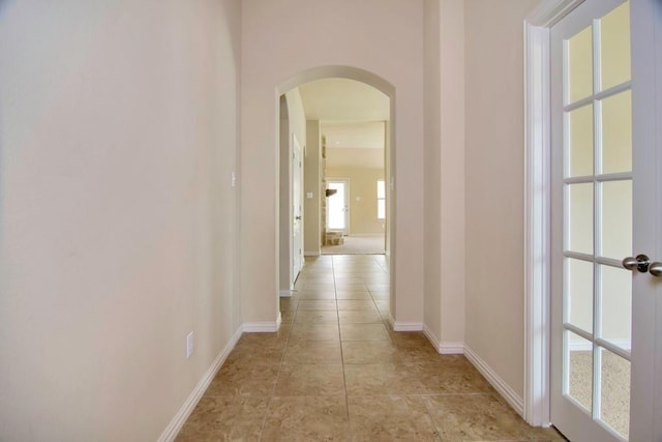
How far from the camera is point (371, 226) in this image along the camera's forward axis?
1366 centimetres

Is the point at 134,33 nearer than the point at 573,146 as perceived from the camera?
Yes

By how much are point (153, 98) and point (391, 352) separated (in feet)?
7.32

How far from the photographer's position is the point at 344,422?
171cm

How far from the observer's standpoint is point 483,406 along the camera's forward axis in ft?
6.10

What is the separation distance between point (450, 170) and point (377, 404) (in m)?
1.63

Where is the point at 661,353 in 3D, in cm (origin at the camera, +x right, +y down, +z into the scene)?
(106, 42, 109)

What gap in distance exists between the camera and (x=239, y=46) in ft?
9.30

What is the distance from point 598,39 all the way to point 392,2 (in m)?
1.99

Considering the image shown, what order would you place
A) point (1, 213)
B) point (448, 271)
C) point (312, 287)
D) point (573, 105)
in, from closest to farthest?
point (1, 213)
point (573, 105)
point (448, 271)
point (312, 287)

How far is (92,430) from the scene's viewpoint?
3.37ft

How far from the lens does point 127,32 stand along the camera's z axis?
1.21 metres

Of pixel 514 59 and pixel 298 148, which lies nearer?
pixel 514 59

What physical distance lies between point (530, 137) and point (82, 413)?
2.09 metres

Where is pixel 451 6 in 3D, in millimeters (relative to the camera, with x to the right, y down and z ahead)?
(873, -1552, 2461)

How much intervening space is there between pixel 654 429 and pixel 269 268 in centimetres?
248

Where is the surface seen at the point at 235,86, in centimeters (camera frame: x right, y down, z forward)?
(-77, -108, 273)

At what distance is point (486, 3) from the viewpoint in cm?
211

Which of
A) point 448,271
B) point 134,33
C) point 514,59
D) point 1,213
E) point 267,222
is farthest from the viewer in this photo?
point 267,222

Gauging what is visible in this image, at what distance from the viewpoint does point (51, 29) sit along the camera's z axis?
2.86 feet

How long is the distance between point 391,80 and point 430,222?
1.26 m

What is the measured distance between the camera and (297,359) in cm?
244

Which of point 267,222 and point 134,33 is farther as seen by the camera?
point 267,222
